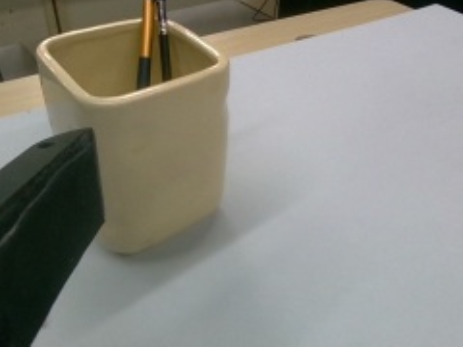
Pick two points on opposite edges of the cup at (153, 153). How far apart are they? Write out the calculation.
Real span ≈ 13.1 cm
Opposite edges: (121, 21), (174, 234)
Apparent span = √((174 − 121)² + (234 − 21)²) = 219 px
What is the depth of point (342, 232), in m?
0.273
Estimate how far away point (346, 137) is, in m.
0.357
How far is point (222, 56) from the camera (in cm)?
22.4
